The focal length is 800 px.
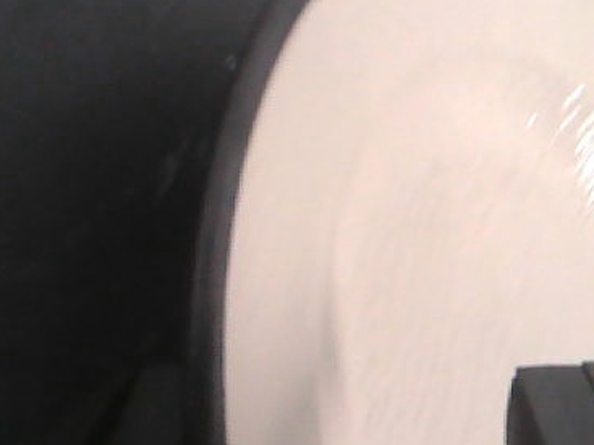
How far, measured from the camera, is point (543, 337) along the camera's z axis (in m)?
0.199

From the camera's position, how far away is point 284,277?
123 mm

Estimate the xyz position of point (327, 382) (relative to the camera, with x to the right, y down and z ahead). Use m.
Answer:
(0.005, 0.027, 0.135)

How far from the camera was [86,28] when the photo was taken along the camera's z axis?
0.168 meters

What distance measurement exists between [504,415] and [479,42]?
85mm

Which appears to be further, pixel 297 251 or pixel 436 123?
pixel 436 123

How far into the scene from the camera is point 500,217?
19.5cm

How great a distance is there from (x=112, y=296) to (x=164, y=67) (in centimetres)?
5.4

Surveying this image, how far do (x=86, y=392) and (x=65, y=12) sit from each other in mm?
76

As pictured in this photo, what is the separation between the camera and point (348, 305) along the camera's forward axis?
14.5 cm

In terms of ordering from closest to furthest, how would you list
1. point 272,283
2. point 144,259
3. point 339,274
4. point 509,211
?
point 272,283, point 339,274, point 144,259, point 509,211

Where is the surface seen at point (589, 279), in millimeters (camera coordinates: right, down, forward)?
(81, 16, 215)

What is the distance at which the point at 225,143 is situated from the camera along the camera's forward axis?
11.5cm

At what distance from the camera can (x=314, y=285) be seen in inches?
5.21

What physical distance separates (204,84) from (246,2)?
3.0 centimetres

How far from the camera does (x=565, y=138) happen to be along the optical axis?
0.693 ft

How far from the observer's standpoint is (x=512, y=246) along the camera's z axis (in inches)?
7.74

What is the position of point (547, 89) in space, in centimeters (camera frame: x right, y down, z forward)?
(6.6, -3.5, 20.4)

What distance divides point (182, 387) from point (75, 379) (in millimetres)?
54

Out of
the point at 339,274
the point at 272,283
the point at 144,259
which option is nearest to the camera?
the point at 272,283

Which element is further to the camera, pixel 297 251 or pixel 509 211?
pixel 509 211
